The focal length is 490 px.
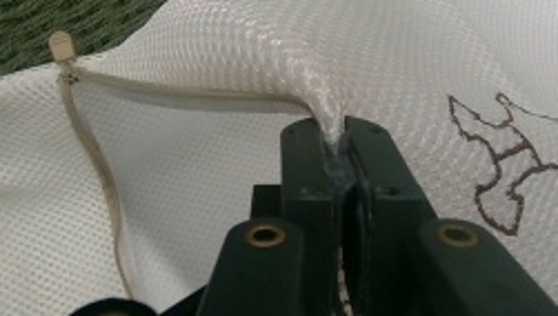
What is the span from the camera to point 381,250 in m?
0.078

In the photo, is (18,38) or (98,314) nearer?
(98,314)

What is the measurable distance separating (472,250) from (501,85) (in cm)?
23.4

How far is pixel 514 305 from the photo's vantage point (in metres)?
0.057

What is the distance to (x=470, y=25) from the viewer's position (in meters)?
0.292

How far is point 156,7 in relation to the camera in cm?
33.4

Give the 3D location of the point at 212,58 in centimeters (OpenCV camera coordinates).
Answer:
(-2.1, -3.1, 15.0)

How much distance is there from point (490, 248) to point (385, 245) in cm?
1.6

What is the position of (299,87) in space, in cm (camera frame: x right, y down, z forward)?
(0.5, -1.8, 12.4)

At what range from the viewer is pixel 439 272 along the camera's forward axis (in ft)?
0.211

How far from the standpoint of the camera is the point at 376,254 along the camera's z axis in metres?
0.078

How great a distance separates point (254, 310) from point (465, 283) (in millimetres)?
27

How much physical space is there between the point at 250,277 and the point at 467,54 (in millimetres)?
252

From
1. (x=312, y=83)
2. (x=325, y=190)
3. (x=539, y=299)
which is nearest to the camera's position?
(x=539, y=299)

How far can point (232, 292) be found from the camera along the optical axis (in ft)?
0.203

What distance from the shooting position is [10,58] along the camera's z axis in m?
0.299

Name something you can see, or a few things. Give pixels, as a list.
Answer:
- cream mesh bag (443, 32)
- smooth beige zipper tape (94, 145)

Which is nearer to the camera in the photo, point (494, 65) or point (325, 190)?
point (325, 190)
